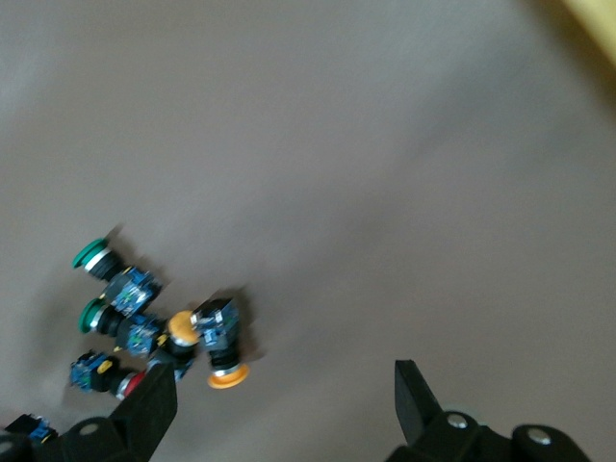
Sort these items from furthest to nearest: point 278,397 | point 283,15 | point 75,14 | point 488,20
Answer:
point 278,397, point 75,14, point 283,15, point 488,20

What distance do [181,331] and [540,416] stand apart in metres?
0.347

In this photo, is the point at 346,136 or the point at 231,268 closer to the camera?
the point at 346,136

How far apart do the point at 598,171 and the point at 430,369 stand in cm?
21.6

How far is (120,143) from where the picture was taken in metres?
0.341

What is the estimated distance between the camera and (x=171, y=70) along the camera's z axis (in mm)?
313

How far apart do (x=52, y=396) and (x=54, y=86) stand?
36.1 cm

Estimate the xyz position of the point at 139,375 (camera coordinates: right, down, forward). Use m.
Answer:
(-0.185, 0.155, 0.399)

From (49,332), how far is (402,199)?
416mm

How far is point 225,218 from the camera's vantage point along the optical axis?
344 mm

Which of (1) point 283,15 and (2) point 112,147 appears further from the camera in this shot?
(2) point 112,147

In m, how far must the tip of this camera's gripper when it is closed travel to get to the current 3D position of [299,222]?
0.182

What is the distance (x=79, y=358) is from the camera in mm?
406

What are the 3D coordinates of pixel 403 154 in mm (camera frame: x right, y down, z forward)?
(75, -63, 300)

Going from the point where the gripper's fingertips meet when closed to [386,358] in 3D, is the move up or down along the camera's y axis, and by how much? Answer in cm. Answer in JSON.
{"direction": "down", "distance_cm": 6.1}

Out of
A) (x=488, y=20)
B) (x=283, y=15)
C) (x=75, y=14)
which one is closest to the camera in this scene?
(x=488, y=20)

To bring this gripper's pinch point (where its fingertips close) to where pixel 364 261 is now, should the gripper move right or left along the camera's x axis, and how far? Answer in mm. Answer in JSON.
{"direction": "right", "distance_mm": 59}

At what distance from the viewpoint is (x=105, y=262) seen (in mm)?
351

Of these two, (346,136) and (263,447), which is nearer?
(346,136)

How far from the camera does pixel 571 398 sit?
1.099ft

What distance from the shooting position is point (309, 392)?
384 millimetres

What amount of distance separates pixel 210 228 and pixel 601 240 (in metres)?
0.330

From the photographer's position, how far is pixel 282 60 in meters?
0.296

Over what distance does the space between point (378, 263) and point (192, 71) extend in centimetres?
22.9

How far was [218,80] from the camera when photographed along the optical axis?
30.9 cm

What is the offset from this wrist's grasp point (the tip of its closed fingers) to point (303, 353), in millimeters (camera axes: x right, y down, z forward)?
(4, 61, 208)

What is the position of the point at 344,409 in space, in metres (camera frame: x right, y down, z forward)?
(0.035, 0.183, 0.382)
